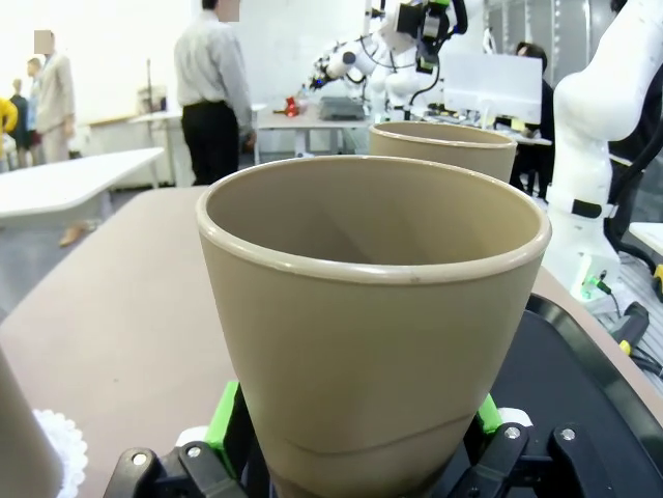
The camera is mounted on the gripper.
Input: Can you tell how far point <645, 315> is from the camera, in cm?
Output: Approximately 45.0 cm.
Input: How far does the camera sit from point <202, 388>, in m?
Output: Approximately 0.238 m.
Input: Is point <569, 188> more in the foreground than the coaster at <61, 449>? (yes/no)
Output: No.
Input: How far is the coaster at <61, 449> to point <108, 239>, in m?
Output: Approximately 0.355 m.
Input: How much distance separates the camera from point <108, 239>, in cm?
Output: Approximately 46.4 cm.
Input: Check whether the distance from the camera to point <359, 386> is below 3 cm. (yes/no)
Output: No.
